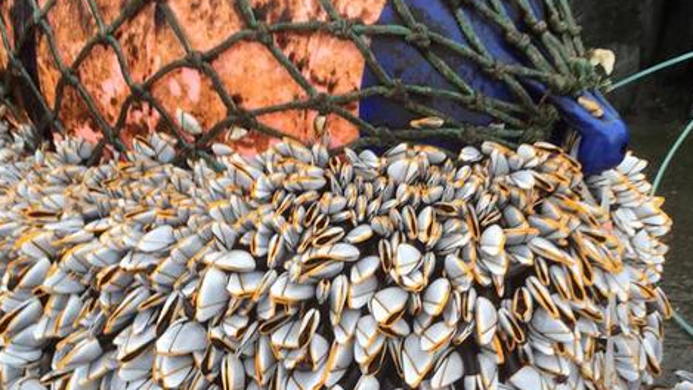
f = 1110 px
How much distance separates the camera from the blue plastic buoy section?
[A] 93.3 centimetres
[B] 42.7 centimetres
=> A
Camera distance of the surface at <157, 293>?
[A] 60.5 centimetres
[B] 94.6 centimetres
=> B
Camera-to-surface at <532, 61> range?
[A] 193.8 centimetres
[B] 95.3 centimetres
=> B
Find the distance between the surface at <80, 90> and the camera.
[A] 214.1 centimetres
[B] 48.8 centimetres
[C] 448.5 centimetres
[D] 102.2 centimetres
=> D
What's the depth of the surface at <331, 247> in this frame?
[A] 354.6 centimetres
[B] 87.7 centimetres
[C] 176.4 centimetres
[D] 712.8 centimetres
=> B
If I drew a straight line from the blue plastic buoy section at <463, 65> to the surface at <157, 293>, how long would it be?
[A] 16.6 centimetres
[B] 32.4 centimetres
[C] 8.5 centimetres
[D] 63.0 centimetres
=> B
